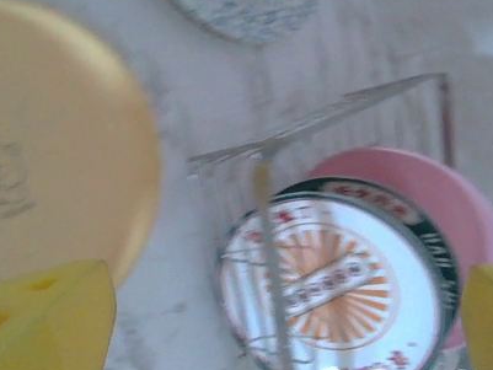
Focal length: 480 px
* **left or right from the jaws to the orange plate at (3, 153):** left
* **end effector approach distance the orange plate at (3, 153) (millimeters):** 166
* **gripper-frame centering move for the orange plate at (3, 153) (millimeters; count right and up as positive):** [-167, -72]
